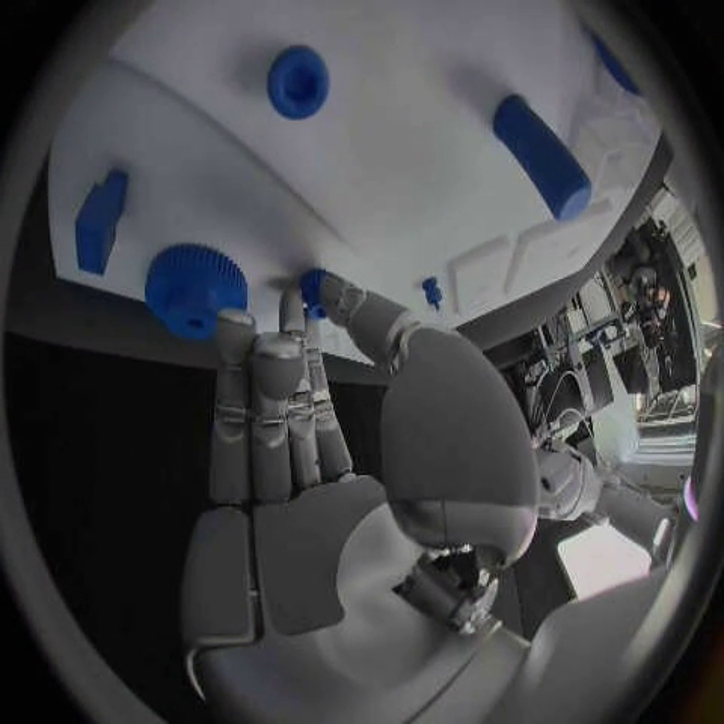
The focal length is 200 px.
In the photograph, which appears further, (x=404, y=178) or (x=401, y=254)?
(x=401, y=254)

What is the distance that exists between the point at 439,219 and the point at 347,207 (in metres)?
0.052

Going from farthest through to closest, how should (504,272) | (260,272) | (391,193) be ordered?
1. (504,272)
2. (260,272)
3. (391,193)

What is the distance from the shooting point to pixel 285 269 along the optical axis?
11.3cm

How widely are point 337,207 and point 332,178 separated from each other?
0.012 meters

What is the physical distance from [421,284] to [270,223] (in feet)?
0.415

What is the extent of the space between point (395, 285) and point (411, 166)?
3.74 inches

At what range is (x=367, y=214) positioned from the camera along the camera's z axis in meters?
0.086

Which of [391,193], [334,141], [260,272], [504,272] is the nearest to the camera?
[334,141]

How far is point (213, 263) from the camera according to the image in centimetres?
8.2

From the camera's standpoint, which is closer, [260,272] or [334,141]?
[334,141]

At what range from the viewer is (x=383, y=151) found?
59 mm

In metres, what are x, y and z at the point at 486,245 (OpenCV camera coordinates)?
(0.099, -0.071, 0.128)

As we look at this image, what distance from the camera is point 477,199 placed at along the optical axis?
0.089 metres

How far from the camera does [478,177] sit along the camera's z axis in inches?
2.91

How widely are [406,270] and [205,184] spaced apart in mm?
131

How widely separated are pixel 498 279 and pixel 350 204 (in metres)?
0.175

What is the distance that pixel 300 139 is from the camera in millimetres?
48

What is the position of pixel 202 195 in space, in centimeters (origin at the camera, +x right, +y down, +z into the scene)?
(-6.2, -5.4, 5.8)

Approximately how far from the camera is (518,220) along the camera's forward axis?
0.106m

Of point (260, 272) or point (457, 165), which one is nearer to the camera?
point (457, 165)

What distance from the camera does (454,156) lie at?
0.200 feet

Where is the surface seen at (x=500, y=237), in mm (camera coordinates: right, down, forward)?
(108, -75, 121)
